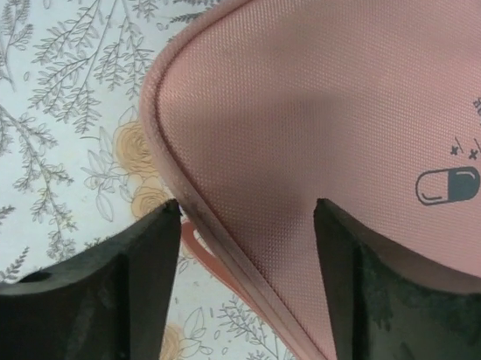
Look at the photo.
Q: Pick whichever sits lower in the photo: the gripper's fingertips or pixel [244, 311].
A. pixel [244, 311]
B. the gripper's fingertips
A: A. pixel [244, 311]
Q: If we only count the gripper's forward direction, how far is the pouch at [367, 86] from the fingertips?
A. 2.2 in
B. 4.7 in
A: A. 2.2 in
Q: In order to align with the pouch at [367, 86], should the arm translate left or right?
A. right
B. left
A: A. right
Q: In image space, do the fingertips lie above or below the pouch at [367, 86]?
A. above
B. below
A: B. below
